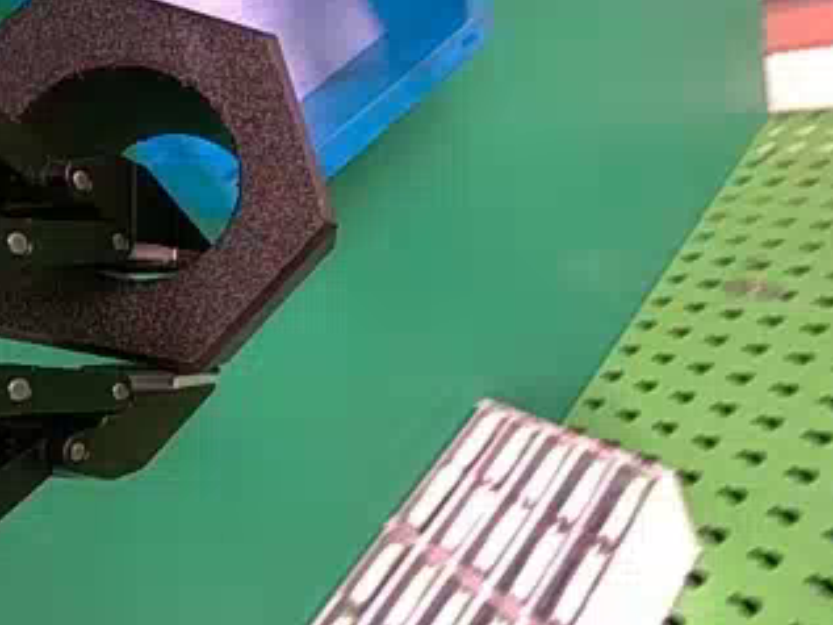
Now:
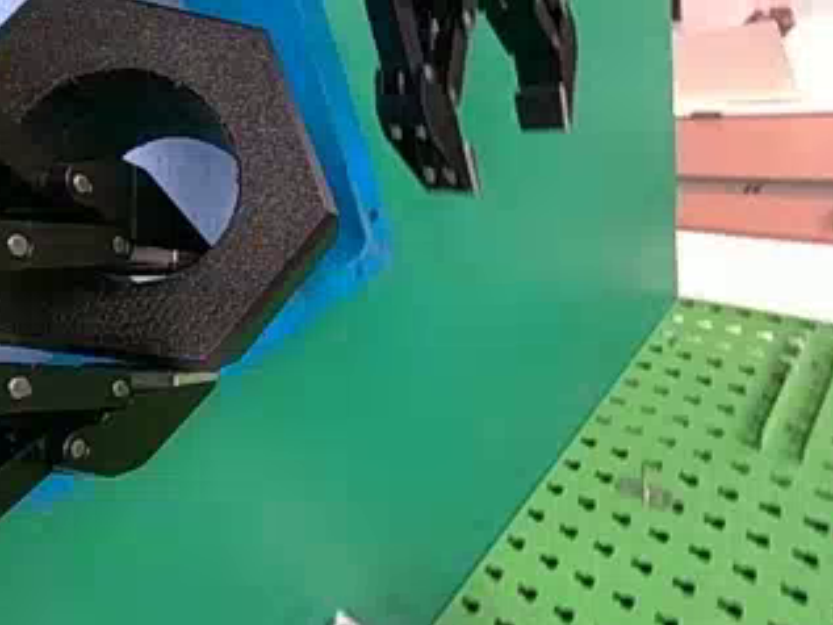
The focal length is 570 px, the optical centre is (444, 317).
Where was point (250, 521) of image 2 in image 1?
[398, 308]
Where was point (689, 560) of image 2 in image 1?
[804, 336]
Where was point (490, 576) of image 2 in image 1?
[608, 379]
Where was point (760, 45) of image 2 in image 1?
out of view
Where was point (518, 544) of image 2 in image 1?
[632, 350]
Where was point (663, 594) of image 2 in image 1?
[779, 367]
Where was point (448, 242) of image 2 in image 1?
[532, 50]
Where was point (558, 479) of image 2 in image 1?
[664, 292]
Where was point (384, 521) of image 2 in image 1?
[509, 320]
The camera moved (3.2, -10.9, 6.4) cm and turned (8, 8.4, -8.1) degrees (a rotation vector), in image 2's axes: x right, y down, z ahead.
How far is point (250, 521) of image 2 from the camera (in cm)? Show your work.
Same point in image 1: (398, 308)
Lens distortion: small
Without the rotation = (398, 308) rotated by (-8, -8.4, 8.1) degrees = (308, 376)
Disparity in y = 376 - 521 = -145 px
Pixels from centre = 376 - 317 = 59 px
Depth = (focal length * move down - pixels from centre * move ahead) / disparity = (570 * (-10.9) - 59 * 6.4) / (-145) = (-6213 - 377.6) / (-145) = -6590.6 / (-145) = 45.5 cm
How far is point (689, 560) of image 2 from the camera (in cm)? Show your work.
Same point in image 1: (804, 336)
Lens distortion: small
Without the rotation = (804, 336) rotated by (-8, -8.4, 8.1) degrees = (691, 454)
Disparity in y = 454 - 560 = -106 px
Pixels from centre = 454 - 317 = 137 px
Depth = (focal length * move down - pixels from centre * move ahead) / disparity = (570 * (-10.9) - 137 * 6.4) / (-106) = (-6213 - 876.8) / (-106) = -7089.8 / (-106) = 66.9 cm
